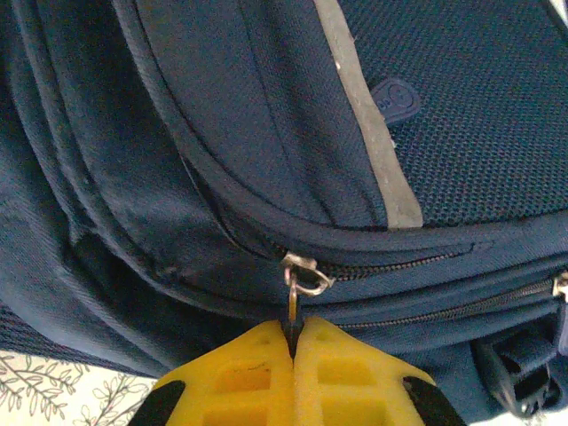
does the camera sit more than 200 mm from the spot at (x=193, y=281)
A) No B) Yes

A)

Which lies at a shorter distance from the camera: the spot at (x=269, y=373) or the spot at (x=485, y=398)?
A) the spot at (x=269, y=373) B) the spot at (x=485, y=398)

A)

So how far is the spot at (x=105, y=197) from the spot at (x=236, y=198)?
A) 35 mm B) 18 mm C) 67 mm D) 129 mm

A)

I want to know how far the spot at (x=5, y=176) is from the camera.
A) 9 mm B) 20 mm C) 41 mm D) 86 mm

D)

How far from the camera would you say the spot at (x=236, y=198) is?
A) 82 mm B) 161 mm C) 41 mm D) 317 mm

A)

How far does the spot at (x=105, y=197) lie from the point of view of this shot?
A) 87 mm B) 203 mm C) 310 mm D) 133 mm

A)

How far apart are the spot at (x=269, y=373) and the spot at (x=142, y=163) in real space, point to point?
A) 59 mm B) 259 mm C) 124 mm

A)

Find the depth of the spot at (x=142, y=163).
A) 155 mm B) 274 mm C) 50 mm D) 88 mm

D)

